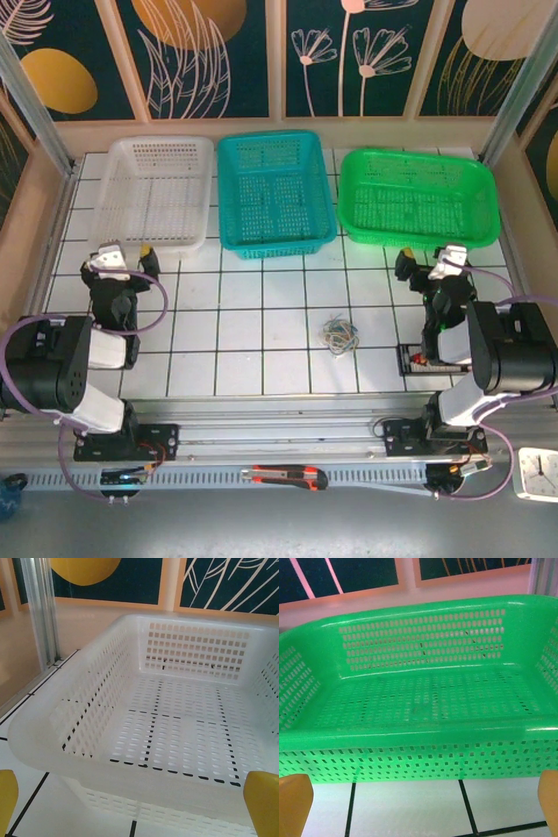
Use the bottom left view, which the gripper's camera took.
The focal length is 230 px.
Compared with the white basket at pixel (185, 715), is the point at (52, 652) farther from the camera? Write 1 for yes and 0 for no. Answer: 1
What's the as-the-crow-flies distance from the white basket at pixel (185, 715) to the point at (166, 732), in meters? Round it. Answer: Close to 0.05 m.
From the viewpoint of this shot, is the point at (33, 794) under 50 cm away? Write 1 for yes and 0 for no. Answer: 1
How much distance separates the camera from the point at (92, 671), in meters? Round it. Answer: Roughly 0.25 m.
